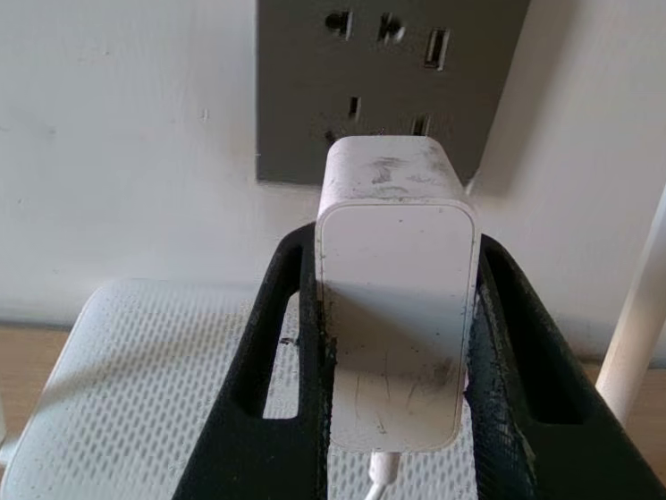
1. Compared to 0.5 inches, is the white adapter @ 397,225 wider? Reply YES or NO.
YES
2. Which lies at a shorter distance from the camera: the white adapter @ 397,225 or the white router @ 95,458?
the white adapter
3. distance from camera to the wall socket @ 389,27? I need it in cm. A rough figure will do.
20 centimeters
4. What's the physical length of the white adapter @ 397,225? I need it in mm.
70 millimeters
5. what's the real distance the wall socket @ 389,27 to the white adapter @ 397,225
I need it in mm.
120 millimeters
